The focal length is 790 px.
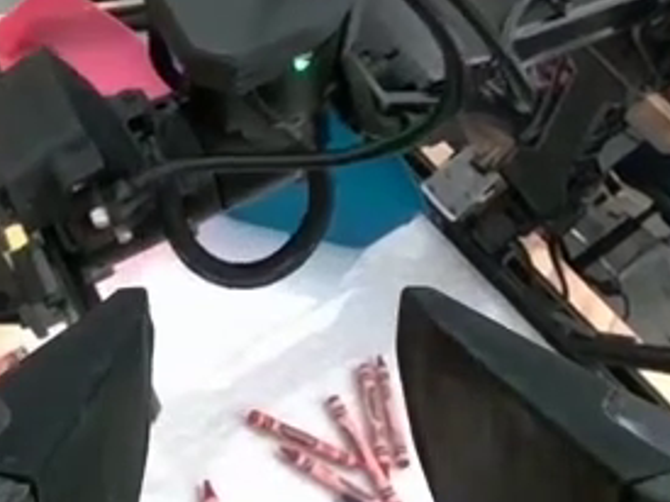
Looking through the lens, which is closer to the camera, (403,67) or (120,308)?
(120,308)

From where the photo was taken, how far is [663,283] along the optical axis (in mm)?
4012

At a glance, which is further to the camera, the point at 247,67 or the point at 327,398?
the point at 327,398

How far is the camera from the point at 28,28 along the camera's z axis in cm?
56.1

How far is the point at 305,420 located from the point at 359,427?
4.9 centimetres

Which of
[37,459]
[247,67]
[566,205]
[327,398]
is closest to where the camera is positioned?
[37,459]

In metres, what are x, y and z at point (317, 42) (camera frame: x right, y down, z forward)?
(-0.007, -0.075, 0.283)

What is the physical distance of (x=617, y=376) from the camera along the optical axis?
0.912 metres

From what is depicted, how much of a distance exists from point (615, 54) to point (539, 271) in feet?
1.455

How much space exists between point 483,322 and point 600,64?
20.69 inches

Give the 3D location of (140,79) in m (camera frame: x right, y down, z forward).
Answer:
(-0.158, -0.139, 0.616)

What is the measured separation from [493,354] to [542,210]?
2.482 feet

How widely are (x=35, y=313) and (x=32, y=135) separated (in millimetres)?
71

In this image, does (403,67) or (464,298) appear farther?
(464,298)

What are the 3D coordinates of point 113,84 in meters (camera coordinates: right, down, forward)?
(-0.180, -0.135, 0.615)

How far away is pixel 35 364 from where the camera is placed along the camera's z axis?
78 mm

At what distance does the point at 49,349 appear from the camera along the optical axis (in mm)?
83

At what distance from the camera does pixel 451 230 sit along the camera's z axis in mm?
896

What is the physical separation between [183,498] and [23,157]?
25.2 centimetres

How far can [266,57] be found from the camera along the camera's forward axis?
272 mm

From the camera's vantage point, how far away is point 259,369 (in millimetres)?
572

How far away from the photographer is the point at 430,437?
0.098 metres

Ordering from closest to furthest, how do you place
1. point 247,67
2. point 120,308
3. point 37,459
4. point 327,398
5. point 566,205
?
1. point 37,459
2. point 120,308
3. point 247,67
4. point 327,398
5. point 566,205
